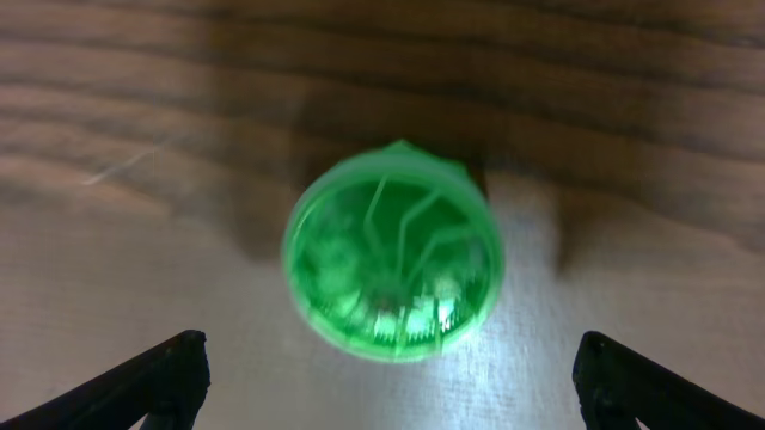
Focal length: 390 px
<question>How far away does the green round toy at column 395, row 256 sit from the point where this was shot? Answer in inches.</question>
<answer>~3.3 inches</answer>
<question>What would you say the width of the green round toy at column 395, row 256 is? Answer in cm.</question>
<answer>~4.9 centimetres</answer>
